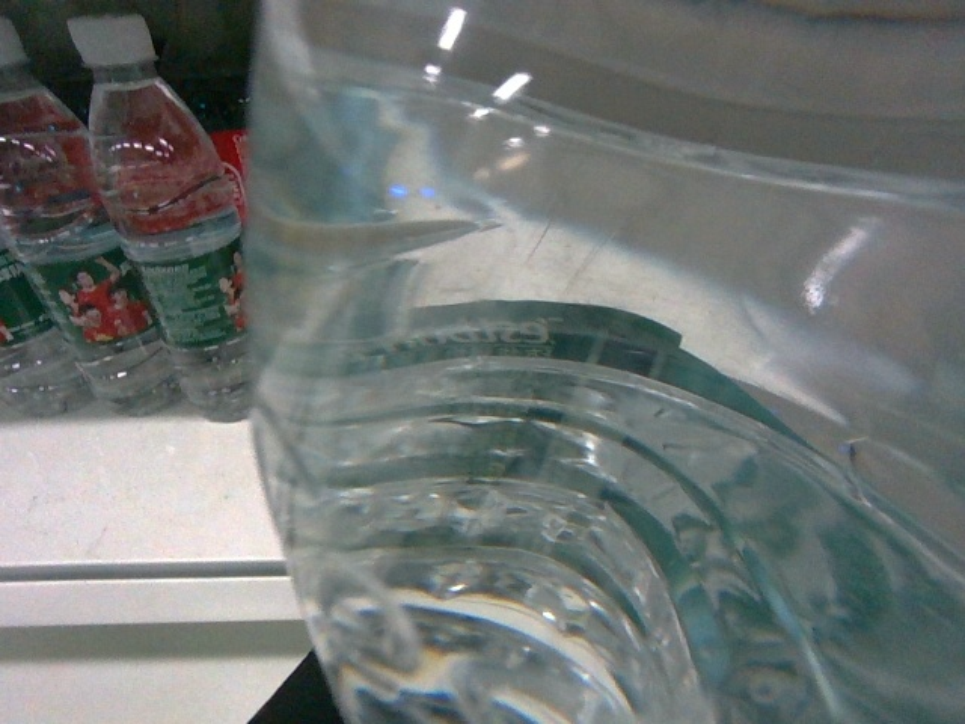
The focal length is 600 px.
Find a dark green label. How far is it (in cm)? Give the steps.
Position in the image: (196, 293)
Edge pixels: (157, 309), (243, 287)
Apparent span = sqrt((243 - 157)^2 + (309 - 287)^2) = 89 px
True span ≈ 4.6 cm
Distance = focal length * true span / apparent span = 600 * 4.6 / 89 = 31.0 cm
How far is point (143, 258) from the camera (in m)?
0.309
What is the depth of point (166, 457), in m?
0.362
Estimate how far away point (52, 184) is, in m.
0.300
